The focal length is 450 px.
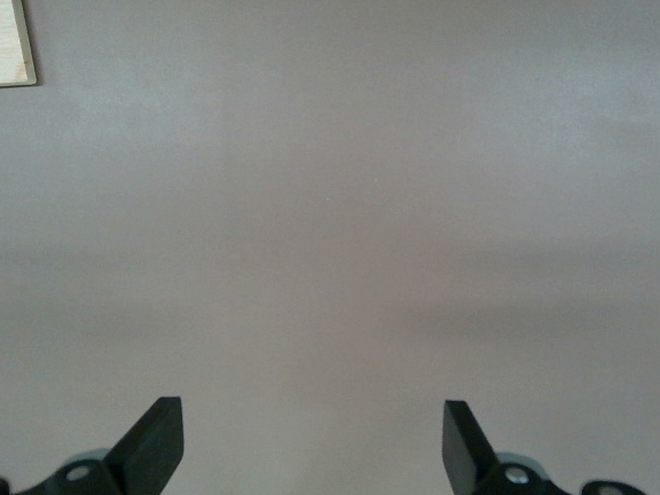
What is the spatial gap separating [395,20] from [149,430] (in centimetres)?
51.9

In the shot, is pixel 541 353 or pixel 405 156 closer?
pixel 405 156

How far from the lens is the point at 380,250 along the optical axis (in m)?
0.58

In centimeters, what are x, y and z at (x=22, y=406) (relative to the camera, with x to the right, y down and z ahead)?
(-43.1, 22.3, 63.3)

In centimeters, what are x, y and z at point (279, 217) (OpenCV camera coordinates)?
(-6.4, -3.9, 57.0)

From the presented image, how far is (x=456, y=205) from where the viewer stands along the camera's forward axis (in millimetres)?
563

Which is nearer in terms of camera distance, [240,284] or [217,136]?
[217,136]

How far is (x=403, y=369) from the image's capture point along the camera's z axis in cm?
61.4

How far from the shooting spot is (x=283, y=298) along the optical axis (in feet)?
1.95

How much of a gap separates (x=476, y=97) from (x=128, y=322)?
53.6 centimetres

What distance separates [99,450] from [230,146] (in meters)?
0.43

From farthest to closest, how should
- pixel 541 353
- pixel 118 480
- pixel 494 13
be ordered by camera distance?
pixel 541 353 > pixel 494 13 > pixel 118 480

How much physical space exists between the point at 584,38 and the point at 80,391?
0.80 m

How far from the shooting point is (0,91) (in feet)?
1.78

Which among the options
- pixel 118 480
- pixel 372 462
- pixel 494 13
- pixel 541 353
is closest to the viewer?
pixel 118 480

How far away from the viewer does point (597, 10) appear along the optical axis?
0.51 meters

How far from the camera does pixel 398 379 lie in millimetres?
617

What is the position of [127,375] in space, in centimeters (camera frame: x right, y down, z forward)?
(-28.0, 17.7, 62.2)

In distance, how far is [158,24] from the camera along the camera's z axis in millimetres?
522

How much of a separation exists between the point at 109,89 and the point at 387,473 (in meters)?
0.64

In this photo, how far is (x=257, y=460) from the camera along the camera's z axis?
649 mm

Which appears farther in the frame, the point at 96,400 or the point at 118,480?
the point at 96,400

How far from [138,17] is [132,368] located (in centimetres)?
44.8
